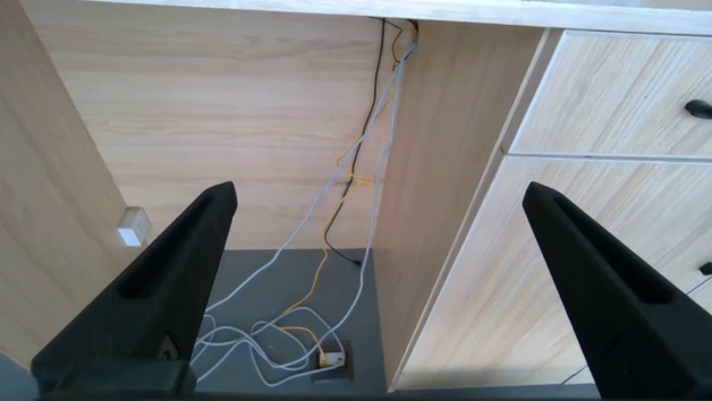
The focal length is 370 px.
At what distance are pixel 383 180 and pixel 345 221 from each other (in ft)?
0.655

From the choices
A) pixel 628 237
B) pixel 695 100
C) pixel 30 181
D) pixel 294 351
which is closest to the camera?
pixel 695 100

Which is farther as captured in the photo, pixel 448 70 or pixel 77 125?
pixel 77 125

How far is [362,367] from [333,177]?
522 millimetres

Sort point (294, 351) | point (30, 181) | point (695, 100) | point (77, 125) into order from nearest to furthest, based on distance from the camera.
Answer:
point (695, 100), point (30, 181), point (77, 125), point (294, 351)

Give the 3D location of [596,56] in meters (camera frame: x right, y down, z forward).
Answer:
(0.209, -0.125, 0.341)

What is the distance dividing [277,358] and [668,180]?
3.081ft

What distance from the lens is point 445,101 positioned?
1.962ft

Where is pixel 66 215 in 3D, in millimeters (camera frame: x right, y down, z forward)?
(-632, 34, 845)

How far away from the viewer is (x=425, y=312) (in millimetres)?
683

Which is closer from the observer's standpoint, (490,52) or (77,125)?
(490,52)

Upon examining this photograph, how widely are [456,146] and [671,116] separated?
232 millimetres

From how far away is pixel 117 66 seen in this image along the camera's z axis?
82.4 cm

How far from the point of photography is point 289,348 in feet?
3.464

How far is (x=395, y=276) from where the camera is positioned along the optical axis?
0.914 meters

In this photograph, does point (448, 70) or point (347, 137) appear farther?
point (347, 137)

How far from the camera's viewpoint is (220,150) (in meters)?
0.982

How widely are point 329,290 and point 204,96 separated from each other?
0.641m

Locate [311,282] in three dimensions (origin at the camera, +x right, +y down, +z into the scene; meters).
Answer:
(-0.138, 0.256, 1.180)

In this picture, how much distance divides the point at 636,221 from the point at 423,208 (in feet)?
1.022

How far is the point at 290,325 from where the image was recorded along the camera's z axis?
109.6 cm

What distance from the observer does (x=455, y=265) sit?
1.845ft

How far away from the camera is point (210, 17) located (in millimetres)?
770
